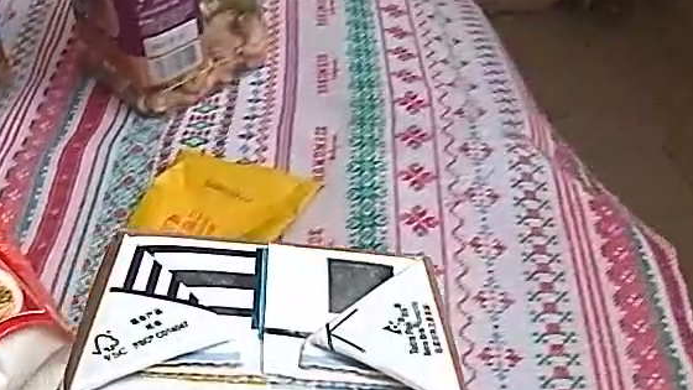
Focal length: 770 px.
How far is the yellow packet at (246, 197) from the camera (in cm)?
37.3
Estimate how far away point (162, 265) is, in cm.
11.2
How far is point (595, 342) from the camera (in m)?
0.297
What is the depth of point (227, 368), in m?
0.096
